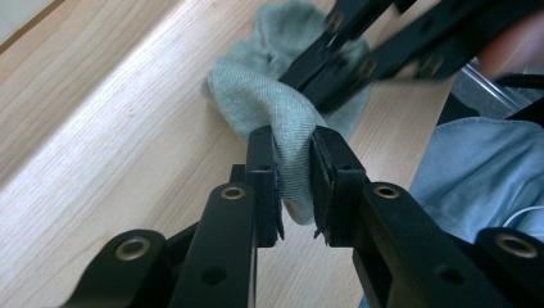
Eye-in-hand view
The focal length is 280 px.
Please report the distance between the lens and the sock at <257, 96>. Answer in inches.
3.4 inches
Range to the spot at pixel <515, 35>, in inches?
3.4 inches
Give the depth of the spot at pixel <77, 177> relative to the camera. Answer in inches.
5.1 inches
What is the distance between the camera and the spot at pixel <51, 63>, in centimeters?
13.7 centimeters
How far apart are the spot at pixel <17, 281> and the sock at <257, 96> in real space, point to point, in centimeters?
12.7 centimeters
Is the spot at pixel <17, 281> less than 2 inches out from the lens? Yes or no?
no
